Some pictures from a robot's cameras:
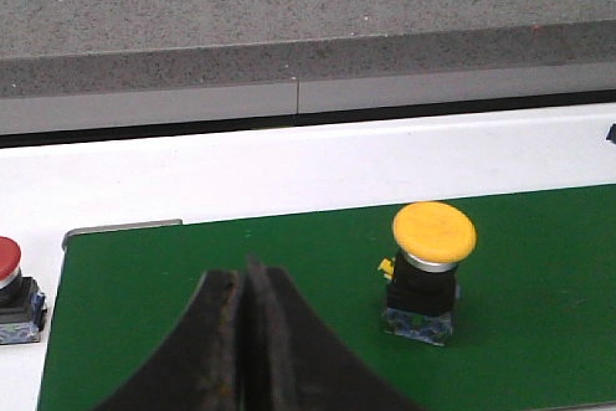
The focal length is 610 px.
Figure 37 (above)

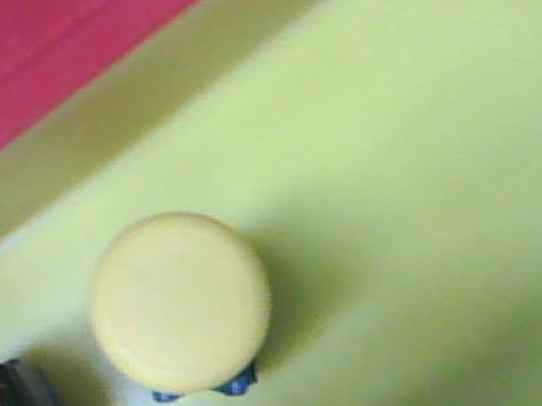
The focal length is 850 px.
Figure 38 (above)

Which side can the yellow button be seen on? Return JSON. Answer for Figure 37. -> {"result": "right"}
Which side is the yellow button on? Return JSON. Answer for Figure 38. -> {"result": "left"}
